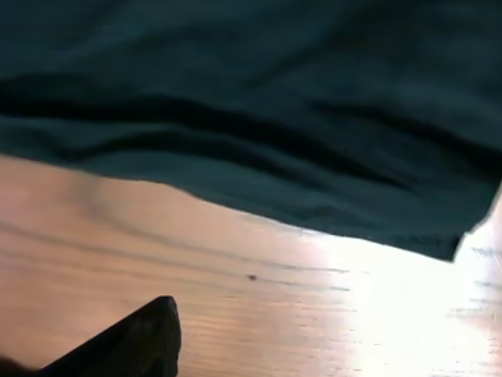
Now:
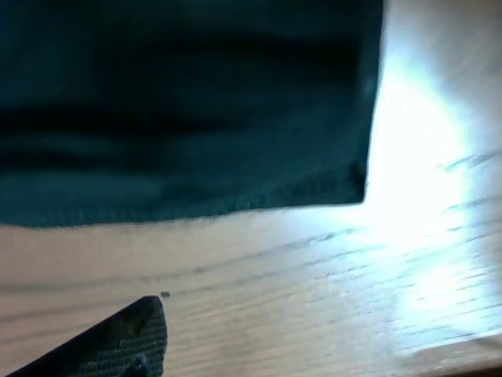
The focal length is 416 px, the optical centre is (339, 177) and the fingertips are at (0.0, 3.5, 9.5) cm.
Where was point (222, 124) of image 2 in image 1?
[391, 181]
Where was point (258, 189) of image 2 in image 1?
[386, 229]
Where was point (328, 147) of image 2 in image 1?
[453, 219]
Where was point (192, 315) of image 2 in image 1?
[264, 300]
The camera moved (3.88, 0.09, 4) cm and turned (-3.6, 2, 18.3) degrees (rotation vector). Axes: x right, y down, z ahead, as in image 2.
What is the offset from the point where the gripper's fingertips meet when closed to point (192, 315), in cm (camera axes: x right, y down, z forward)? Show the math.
Same point in image 1: (264, 300)
Lens distortion: small
Corrected for the turn = (264, 300) rotated by (3.6, -2, -18.3) degrees = (289, 292)
Shift in x = 289 - 192 = 97 px
Pixels from centre = 289 - 339 = -50 px
Depth = (focal length · move right - pixels from centre · move ahead) / shift = (416 · 3.88 - (-50) · 4) / 97 = (1614.08 - (-200)) / 97 = 1814.08 / 97 = 18.7 cm
Right of the camera = (x - centre x) · depth / focal length = (192 - 339) · 18.7 / 416 = -6.6 cm
Down from the camera = (y - centre y) · depth / focal length = (315 - 177) · 18.7 / 416 = 6.2 cm
Offset = (right, down, depth) - fingertips = (-6.6, 6.2, 18.7) - (0.0, 3.5, 9.5) = (-6.6, 2.7, 9.2) cm
Is that point where the fingertips would close? no
